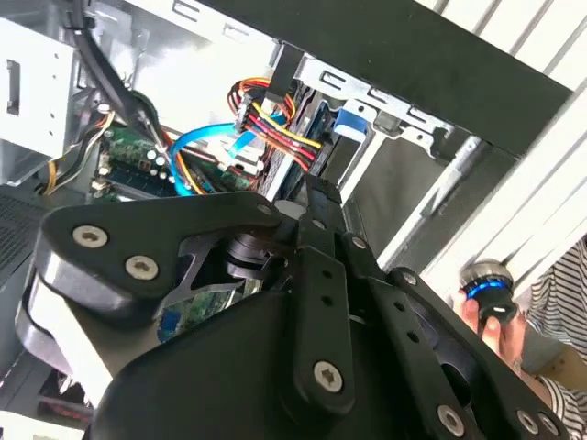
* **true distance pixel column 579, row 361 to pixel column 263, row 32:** 237.1 cm
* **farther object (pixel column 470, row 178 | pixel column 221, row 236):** pixel column 470, row 178
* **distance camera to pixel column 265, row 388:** 6.4 cm
